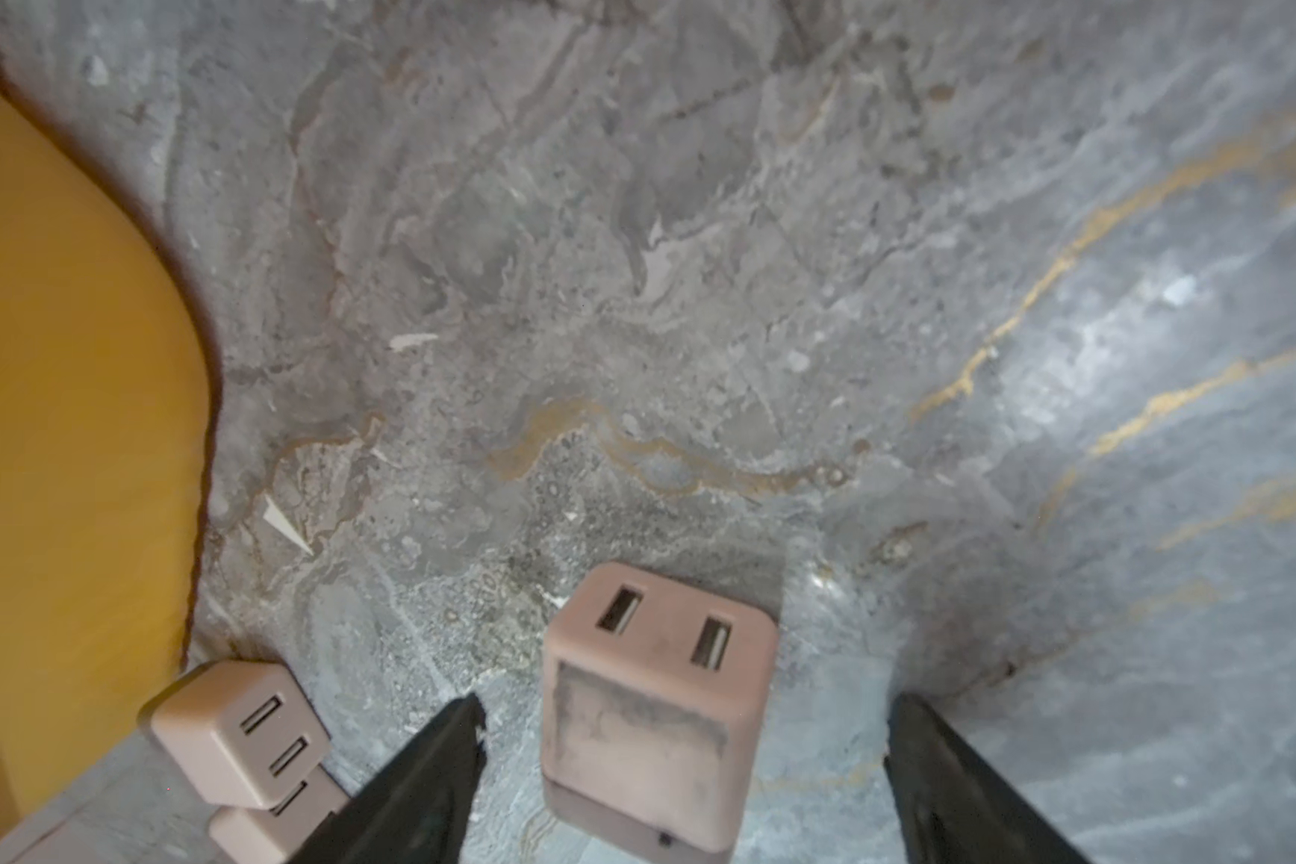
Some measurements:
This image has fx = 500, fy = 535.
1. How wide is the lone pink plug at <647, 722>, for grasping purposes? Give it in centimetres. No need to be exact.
About 4 centimetres
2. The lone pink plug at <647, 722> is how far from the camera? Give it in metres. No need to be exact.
About 0.09 metres
